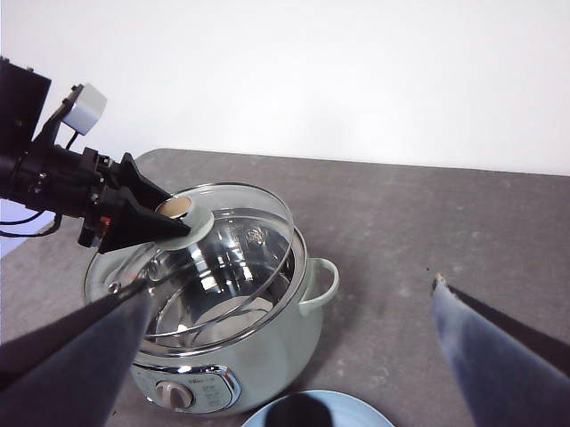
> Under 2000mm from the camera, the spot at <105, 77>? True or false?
true
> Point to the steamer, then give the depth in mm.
<268, 348>, 411mm
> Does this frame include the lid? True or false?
true
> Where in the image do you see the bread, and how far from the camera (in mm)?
I can't spot any bread.
